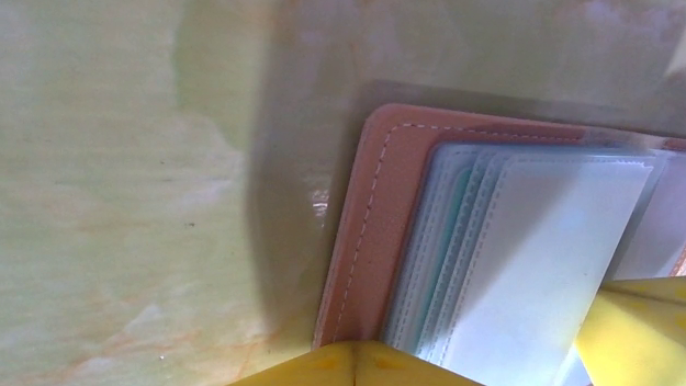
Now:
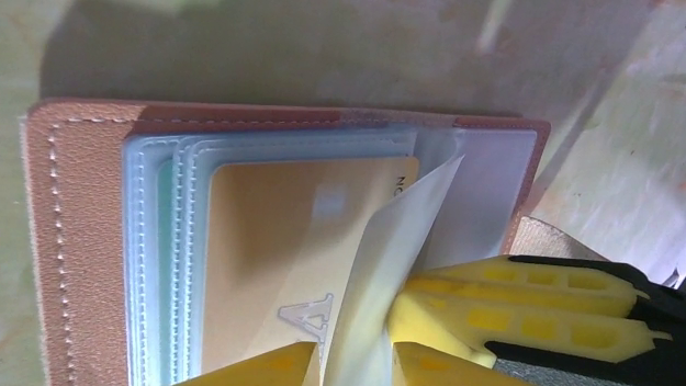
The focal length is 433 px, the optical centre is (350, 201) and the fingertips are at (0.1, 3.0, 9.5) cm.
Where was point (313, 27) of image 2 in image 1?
[561, 49]
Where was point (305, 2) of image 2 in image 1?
[559, 25]
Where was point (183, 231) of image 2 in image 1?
[462, 236]
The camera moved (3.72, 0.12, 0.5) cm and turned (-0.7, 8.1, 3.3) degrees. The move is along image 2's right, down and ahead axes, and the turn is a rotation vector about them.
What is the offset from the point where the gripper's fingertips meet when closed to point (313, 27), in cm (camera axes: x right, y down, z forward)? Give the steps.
Match in image 1: (561, 49)
Lens distortion: small
Without the rotation = (561, 49) rotated by (0.7, -8.1, -3.3) degrees = (482, 42)
Disparity in x = 482 - 313 = 169 px
Pixels from centre = 482 - 350 = 132 px
Depth = (focal length * move right - pixels from centre * move ahead) / disparity = (433 * 3.72 - 132 * 0.5) / 169 = (1610.76 - 66) / 169 = 1544.76 / 169 = 9.1 cm
Right of the camera = (x - centre x) * depth / focal length = (313 - 350) * 9.1 / 433 = -0.8 cm
Down from the camera = (y - centre y) * depth / focal length = (27 - 201) * 9.1 / 433 = -3.7 cm
From the fingertips = (right, down, depth) - fingertips = (-0.8, -3.7, 9.1) - (0.1, 3.0, 9.5) = (-0.9, -6.7, -0.4) cm
Would closing now pinch that exact spot? no
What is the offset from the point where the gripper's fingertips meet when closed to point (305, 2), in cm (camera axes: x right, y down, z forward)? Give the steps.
Match in image 1: (559, 25)
Lens distortion: small
Without the rotation = (559, 25) rotated by (0.7, -8.1, -3.3) degrees = (479, 19)
Disparity in x = 479 - 305 = 174 px
Pixels from centre = 479 - 350 = 129 px
Depth = (focal length * move right - pixels from centre * move ahead) / disparity = (433 * 3.72 - 129 * 0.5) / 174 = (1610.76 - 64.5) / 174 = 1546.26 / 174 = 8.9 cm
Right of the camera = (x - centre x) * depth / focal length = (305 - 350) * 8.9 / 433 = -0.9 cm
Down from the camera = (y - centre y) * depth / focal length = (2 - 201) * 8.9 / 433 = -4.1 cm
From the fingertips = (right, down, depth) - fingertips = (-0.9, -4.1, 8.9) - (0.1, 3.0, 9.5) = (-1.0, -7.1, -0.6) cm
Would closing now pinch that exact spot? no
